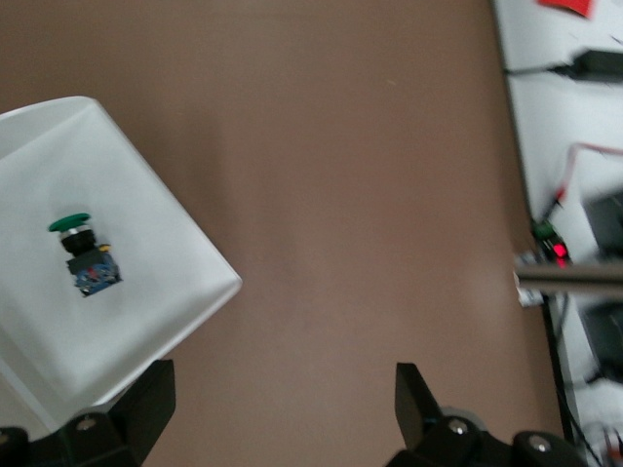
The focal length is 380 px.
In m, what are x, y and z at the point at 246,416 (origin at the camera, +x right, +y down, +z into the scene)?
(-0.084, 0.235, 0.481)

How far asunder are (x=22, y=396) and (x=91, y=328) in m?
0.082

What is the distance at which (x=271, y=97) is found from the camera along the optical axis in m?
0.521

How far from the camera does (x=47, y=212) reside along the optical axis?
39.1cm

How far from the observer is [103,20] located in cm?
48.7

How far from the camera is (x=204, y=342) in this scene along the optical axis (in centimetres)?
47.9

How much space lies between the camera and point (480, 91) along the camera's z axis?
0.586 metres

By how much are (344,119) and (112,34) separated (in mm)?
325

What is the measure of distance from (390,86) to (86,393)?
21.43 inches

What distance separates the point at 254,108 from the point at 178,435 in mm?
433

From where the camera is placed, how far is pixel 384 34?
0.563 metres

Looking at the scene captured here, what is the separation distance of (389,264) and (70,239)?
15.24 inches

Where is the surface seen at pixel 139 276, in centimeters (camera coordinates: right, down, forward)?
(-18.4, 4.6, 40.4)

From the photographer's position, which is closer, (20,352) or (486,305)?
(20,352)

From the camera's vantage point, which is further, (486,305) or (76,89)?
(486,305)

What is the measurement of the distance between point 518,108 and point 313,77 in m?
0.331

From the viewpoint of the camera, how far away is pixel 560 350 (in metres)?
0.565

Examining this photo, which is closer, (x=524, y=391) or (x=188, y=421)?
(x=188, y=421)

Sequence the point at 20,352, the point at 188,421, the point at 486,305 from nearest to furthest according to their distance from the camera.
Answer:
the point at 20,352 < the point at 188,421 < the point at 486,305

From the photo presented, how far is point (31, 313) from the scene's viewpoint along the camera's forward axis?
14.93 inches

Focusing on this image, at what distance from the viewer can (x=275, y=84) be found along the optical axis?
524mm

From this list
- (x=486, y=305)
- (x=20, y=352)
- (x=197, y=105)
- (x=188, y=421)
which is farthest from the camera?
(x=486, y=305)

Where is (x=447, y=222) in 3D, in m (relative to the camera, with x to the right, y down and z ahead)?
(0.202, -0.016, 0.556)
